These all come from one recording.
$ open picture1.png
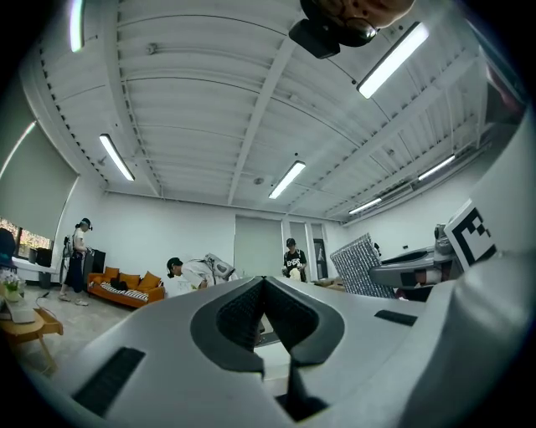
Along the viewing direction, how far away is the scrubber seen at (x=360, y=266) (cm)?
17 centimetres

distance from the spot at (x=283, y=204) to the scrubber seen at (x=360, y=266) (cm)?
353 centimetres

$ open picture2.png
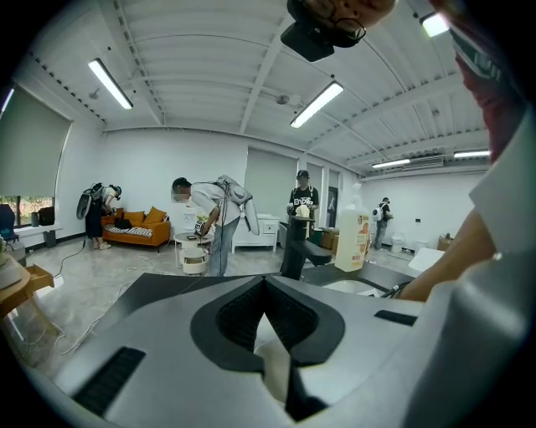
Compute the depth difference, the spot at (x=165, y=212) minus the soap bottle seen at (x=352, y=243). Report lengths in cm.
185 centimetres

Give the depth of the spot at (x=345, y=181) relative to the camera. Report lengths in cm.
389 centimetres

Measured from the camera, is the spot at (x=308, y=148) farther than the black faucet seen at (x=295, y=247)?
Yes

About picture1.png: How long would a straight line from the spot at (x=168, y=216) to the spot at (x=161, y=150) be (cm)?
163 centimetres

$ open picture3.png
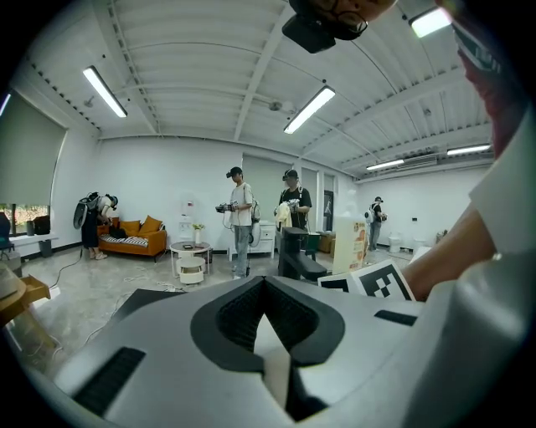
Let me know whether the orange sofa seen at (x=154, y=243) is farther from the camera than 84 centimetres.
Yes

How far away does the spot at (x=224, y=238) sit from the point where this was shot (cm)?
269 centimetres

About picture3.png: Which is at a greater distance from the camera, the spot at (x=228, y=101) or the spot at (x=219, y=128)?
The spot at (x=219, y=128)

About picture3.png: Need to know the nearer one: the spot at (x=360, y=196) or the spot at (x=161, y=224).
The spot at (x=161, y=224)

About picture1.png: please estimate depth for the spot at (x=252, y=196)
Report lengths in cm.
312 centimetres

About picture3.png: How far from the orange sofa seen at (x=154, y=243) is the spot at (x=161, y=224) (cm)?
55 centimetres

